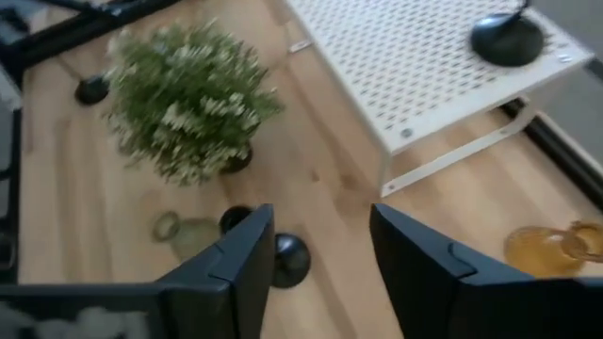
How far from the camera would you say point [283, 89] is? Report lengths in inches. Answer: around 20.1 in
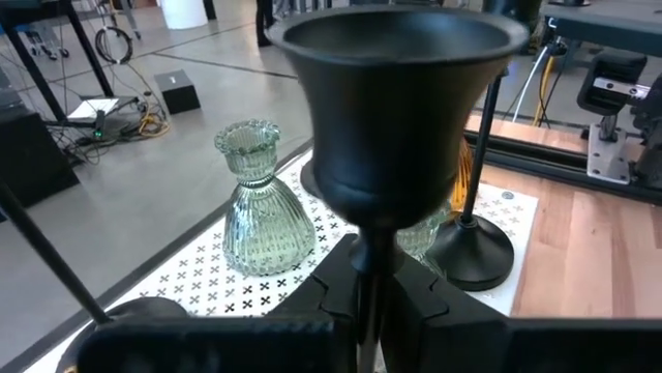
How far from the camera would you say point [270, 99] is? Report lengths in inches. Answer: around 118.9 in
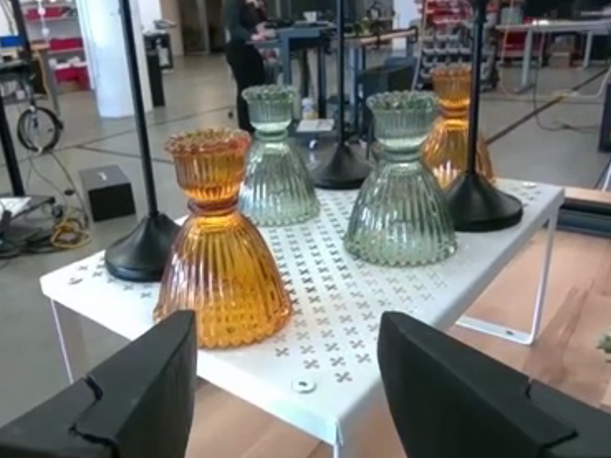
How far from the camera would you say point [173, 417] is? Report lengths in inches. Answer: around 3.2 in
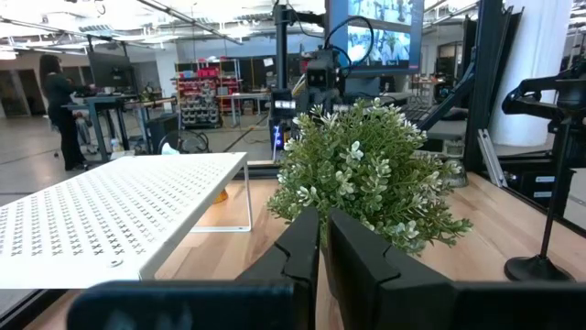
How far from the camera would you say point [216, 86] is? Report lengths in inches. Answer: around 158.3 in
